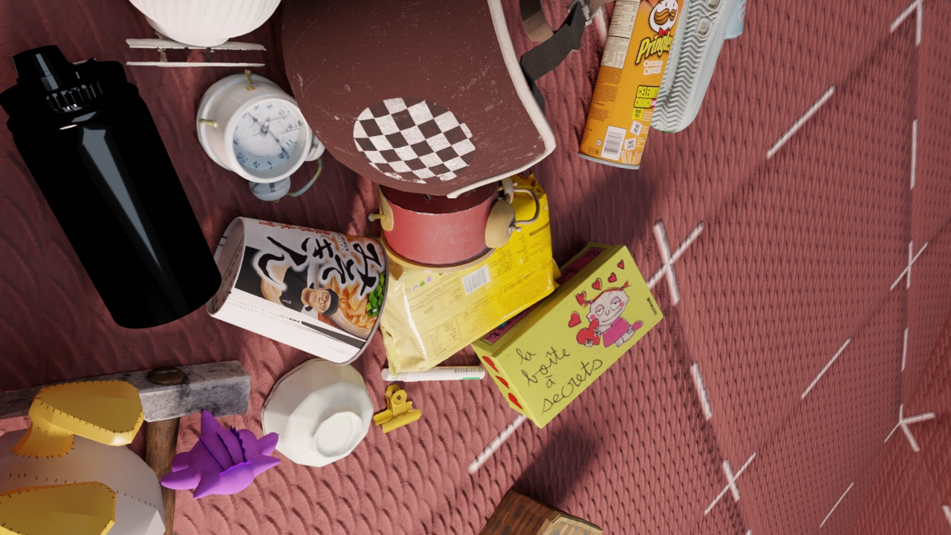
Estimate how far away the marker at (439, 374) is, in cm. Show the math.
Opposite edges: (380, 375), (485, 372)
Physical span across the line of sight ~ 12.4 cm
Apparent span = sqrt((485 - 380)**2 + (375 - 372)**2) = 105 px
Focal length ~ 680 px
Distance = focal length * physical span / apparent span = 680 * 12.4 / 105 = 80.3 cm
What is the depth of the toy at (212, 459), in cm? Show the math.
Opposite edges: (161, 484), (278, 435)
Physical span across the line of sight ~ 10.9 cm
Apparent span = sqrt((278 - 161)**2 + (484 - 435)**2) = 127 px
Distance = focal length * physical span / apparent span = 680 * 10.9 / 127 = 58.4 cm
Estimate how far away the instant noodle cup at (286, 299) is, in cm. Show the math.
Opposite edges: (214, 259), (386, 288)
Physical span across the line of sight ~ 15.3 cm
Apparent span = sqrt((386 - 214)**2 + (288 - 259)**2) = 174 px
Distance = focal length * physical span / apparent span = 680 * 15.3 / 174 = 59.8 cm
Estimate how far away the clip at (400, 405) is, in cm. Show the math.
Opposite edges: (387, 386), (415, 421)
Physical span across the line of sight ~ 5.1 cm
Apparent span = sqrt((415 - 387)**2 + (421 - 386)**2) = 45 px
Distance = focal length * physical span / apparent span = 680 * 5.1 / 45 = 77.1 cm
